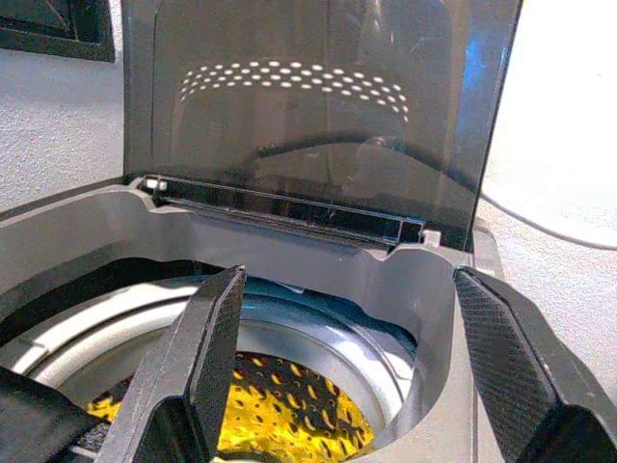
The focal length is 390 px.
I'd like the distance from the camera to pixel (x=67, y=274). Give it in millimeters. 408mm
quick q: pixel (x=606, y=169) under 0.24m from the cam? No
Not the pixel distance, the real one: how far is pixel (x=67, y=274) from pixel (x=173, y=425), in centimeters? 41.2cm
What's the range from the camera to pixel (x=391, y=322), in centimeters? 37.5cm
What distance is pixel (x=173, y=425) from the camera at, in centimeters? 6.9cm
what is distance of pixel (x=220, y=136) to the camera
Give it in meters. 0.432m
